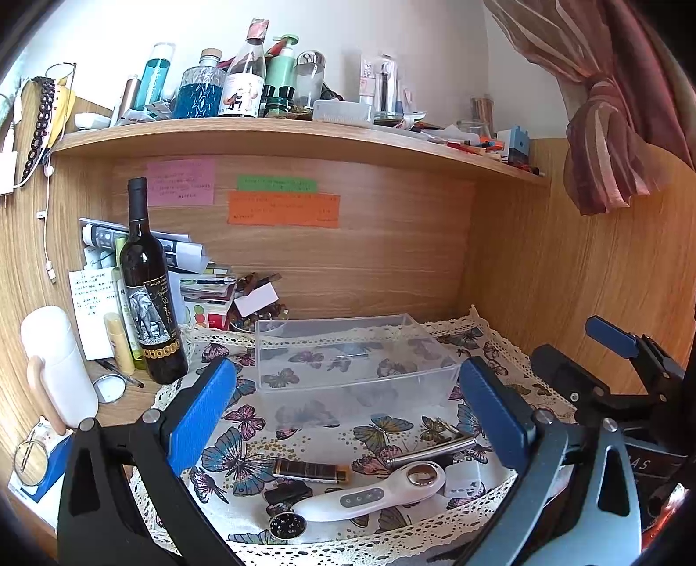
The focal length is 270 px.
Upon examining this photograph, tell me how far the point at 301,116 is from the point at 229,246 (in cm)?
29.8

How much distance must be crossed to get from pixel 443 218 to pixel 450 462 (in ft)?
1.562

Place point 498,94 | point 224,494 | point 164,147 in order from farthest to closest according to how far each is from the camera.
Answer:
point 498,94 > point 164,147 > point 224,494

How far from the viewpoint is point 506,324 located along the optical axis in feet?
1.523

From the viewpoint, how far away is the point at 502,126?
477 mm

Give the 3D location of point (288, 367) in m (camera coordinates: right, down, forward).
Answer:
(-0.094, 0.132, 0.401)

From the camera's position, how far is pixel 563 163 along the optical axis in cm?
30.7

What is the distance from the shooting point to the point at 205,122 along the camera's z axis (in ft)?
0.685

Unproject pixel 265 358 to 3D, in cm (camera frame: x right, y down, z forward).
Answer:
(-13.3, 12.1, 41.0)

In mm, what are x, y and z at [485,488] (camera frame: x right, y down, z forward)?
(149, 224, 200)

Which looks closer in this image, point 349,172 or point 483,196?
point 349,172

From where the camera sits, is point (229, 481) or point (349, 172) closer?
point (229, 481)

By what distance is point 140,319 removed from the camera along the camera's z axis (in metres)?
0.271

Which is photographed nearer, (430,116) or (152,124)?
(152,124)

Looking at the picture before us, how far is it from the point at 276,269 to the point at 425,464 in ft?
1.349

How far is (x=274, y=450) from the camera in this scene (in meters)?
0.247

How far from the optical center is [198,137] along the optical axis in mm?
247

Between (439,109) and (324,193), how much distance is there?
1.065 ft

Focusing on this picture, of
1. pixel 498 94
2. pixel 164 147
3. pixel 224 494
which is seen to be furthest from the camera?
pixel 498 94

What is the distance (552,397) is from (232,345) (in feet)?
1.765

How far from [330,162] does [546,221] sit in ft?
1.316

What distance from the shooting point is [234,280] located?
396mm

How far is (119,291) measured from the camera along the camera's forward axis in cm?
28.4
